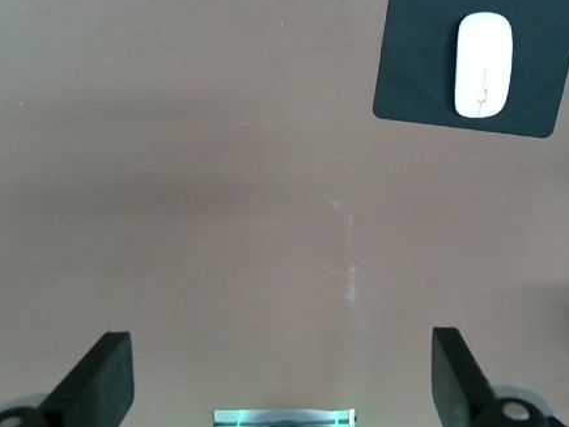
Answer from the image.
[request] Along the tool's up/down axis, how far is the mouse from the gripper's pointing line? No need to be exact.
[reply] Up 148mm
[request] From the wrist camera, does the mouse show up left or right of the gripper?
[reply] Right
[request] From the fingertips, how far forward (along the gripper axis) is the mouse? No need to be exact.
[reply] About 378mm
